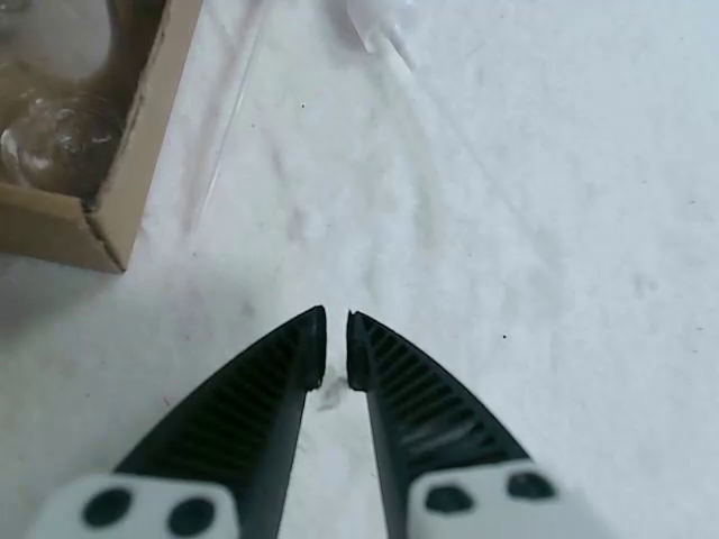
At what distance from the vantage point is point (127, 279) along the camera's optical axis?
180 mm

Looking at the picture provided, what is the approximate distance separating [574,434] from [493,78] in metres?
0.171

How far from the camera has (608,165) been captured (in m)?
0.260

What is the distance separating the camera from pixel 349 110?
0.224 metres

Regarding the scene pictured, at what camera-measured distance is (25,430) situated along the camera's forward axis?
0.159 meters

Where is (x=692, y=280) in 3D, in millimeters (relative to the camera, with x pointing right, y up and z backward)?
(162, -5, -256)

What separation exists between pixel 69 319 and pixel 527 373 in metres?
0.176

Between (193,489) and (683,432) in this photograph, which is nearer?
(193,489)

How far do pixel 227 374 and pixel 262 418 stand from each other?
0.062 ft

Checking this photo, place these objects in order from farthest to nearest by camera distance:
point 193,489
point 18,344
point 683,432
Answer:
point 683,432 → point 18,344 → point 193,489

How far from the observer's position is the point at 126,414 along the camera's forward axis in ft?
0.551

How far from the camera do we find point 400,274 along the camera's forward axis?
8.27 inches

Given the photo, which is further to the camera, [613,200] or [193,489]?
[613,200]

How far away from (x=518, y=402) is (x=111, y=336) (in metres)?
0.158

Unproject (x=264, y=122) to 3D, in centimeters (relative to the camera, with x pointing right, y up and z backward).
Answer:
(-4.4, 6.1, -21.0)

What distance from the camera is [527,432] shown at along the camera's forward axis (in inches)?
8.21

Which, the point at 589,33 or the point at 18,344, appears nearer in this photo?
the point at 18,344

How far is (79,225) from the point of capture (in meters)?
0.120

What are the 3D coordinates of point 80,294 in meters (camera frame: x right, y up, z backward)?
(-0.099, -0.009, -0.175)

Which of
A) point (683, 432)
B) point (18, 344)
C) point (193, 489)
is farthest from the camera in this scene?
point (683, 432)

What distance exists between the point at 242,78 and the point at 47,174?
84 mm

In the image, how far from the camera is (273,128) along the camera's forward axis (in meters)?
0.211

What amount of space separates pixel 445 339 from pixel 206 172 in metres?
0.116
